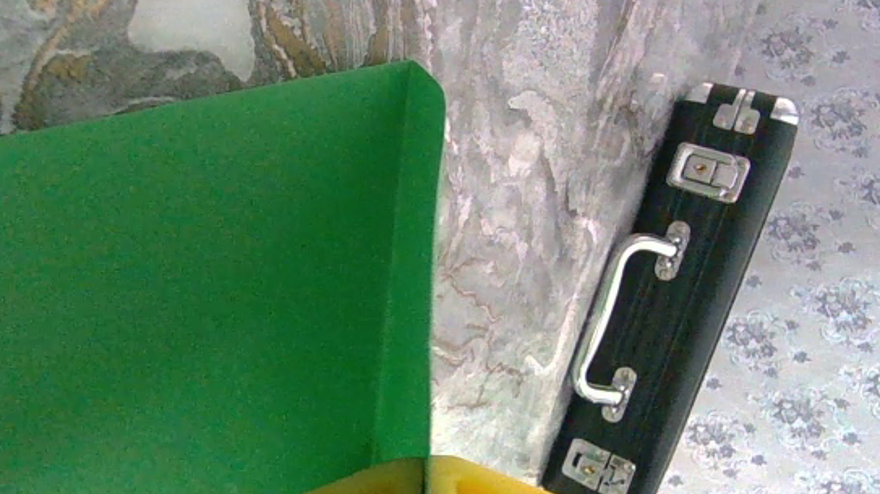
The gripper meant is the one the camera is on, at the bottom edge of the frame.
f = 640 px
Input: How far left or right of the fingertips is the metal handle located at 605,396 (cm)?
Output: I'd say 11.1 centimetres right.
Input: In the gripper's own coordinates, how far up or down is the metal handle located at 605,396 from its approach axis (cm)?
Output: Shift 17.1 centimetres down.
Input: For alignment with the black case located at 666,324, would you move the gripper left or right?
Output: Right, no doubt.
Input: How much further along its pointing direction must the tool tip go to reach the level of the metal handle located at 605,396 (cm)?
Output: 23.9 centimetres along the approach axis.
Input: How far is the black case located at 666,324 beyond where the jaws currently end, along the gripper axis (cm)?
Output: Around 25.9 centimetres forward.
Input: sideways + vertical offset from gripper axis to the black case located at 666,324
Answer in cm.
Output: It's 14.8 centimetres right and 13.2 centimetres down in the gripper's frame.
